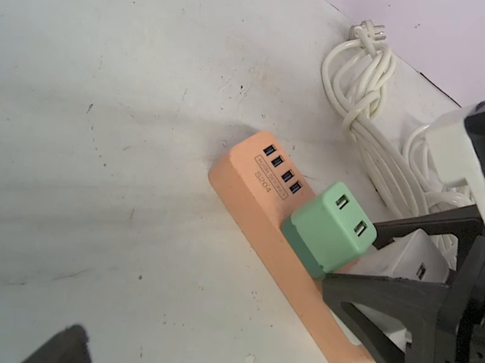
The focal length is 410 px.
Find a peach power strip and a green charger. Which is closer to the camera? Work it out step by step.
Peach power strip: at (260, 185), depth ~ 28.0 cm
Green charger: at (330, 231), depth ~ 24.2 cm
Comparison: 24.2 < 28.0
Closer to the camera: green charger
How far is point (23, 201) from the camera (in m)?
0.217
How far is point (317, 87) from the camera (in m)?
0.431
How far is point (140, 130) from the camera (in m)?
0.282
